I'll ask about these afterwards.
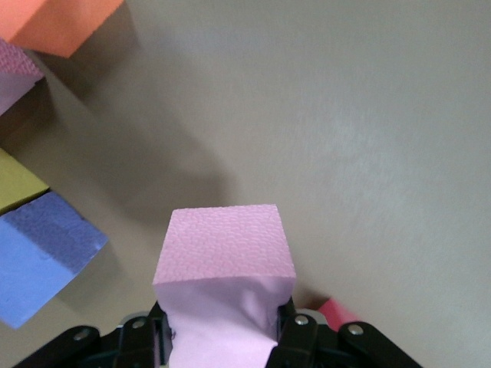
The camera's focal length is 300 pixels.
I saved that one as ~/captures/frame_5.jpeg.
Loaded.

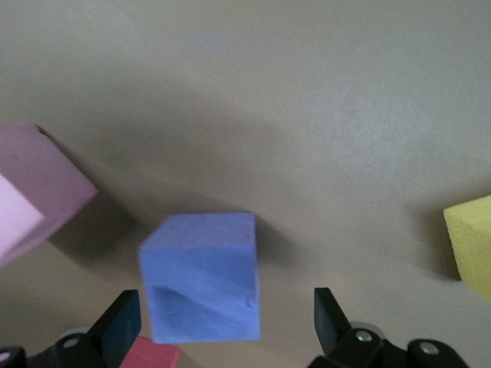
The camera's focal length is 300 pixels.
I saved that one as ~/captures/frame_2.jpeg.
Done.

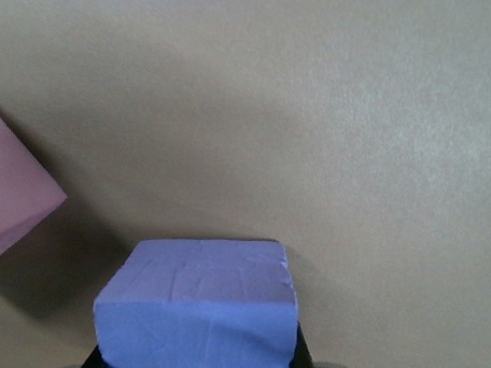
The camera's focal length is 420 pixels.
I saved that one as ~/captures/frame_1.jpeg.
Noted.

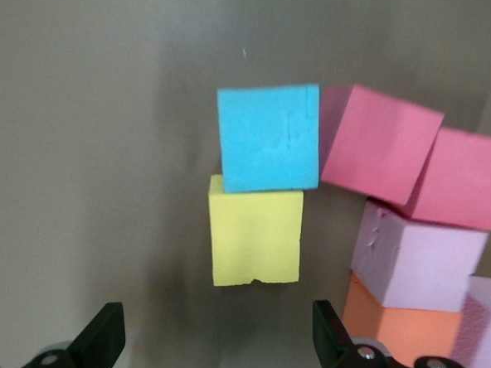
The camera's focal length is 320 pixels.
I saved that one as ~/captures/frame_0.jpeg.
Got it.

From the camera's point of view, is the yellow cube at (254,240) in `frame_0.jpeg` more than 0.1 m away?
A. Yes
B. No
A
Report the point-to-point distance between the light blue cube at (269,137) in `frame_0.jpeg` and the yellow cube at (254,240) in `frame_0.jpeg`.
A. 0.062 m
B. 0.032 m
A
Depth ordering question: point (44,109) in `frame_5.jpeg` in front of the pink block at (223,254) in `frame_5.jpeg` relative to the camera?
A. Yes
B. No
B
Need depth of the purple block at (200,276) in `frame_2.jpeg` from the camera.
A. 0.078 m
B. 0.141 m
B
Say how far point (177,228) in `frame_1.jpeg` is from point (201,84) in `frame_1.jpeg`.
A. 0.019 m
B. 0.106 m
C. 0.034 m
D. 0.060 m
D
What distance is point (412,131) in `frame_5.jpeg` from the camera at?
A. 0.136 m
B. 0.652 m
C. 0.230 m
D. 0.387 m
C
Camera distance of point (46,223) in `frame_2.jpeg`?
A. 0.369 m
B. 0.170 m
B
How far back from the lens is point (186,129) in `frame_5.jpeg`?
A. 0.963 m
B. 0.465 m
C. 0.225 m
C
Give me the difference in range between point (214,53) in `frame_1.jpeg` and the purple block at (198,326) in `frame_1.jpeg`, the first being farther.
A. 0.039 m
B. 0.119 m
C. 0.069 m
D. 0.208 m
A
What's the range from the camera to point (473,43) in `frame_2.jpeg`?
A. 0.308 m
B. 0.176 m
B
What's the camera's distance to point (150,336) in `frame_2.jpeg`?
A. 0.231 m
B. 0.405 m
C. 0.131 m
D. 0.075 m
A
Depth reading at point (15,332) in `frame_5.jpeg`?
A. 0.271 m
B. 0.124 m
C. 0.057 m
A
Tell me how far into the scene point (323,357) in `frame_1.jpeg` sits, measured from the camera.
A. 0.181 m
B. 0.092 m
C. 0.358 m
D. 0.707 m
A
